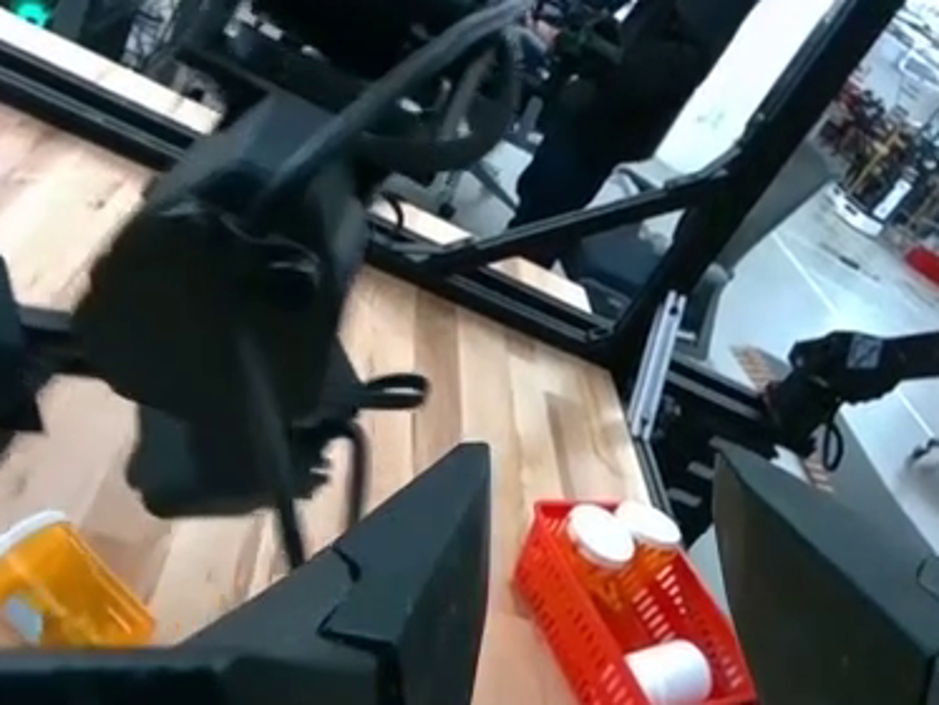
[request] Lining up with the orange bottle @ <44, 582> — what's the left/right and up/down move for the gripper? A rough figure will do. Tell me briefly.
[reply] 22 centimetres left and 15 centimetres down should do it.
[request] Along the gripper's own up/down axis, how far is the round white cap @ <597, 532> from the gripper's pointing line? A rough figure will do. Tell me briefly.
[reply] A correction of 22 centimetres down.
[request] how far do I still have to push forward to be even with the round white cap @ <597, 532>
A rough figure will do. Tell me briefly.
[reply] Something like 34 centimetres.
